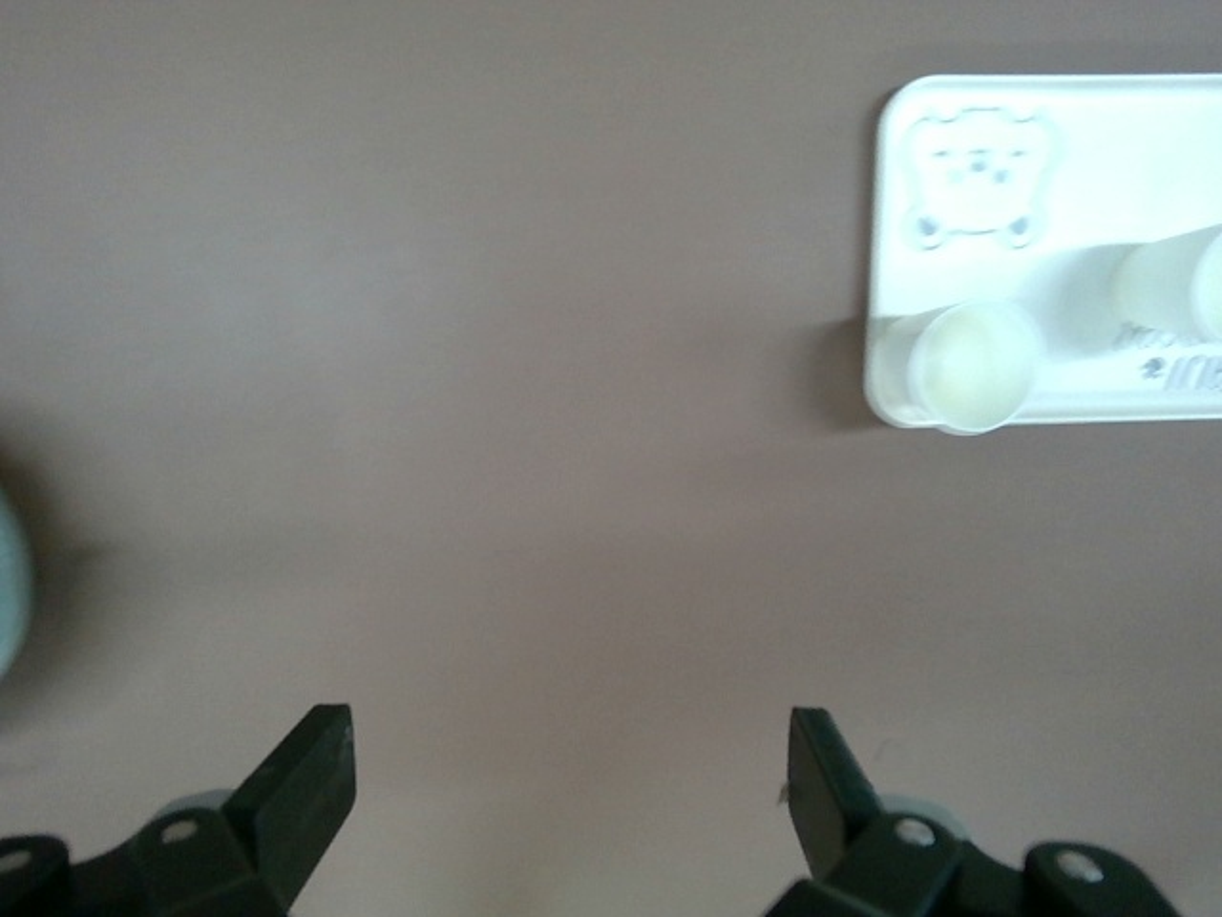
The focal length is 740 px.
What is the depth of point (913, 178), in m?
0.477
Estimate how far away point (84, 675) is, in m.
0.526
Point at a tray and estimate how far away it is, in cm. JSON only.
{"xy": [1070, 191], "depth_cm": 48.5}
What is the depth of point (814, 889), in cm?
8.6
